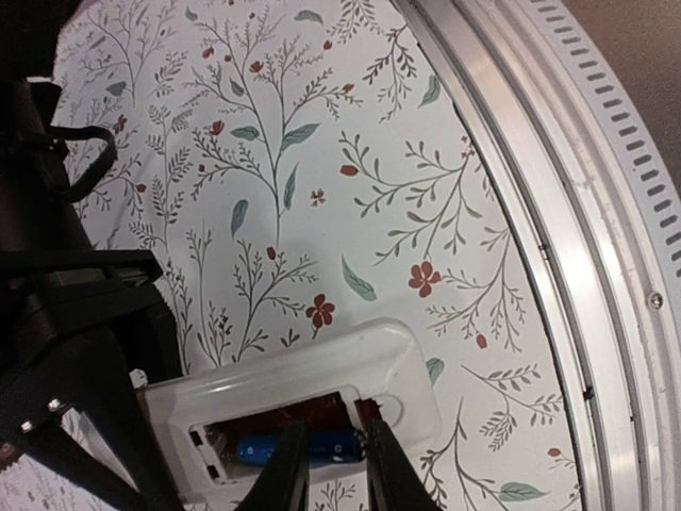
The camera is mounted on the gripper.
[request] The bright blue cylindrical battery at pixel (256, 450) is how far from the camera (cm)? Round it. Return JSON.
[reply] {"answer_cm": 10}
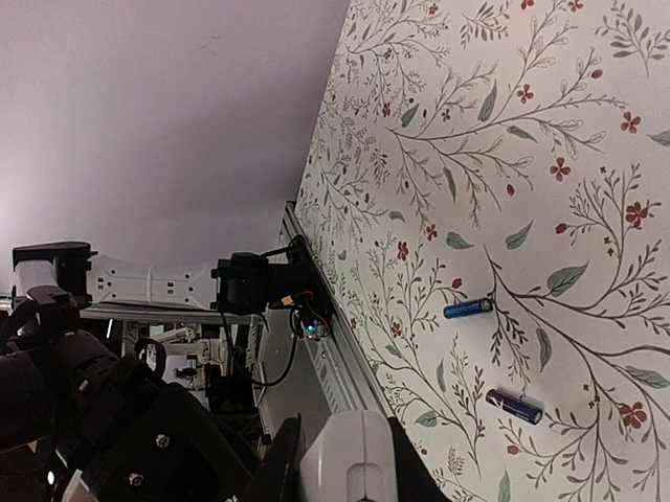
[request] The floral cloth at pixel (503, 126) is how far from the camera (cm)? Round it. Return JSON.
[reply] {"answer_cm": 23}
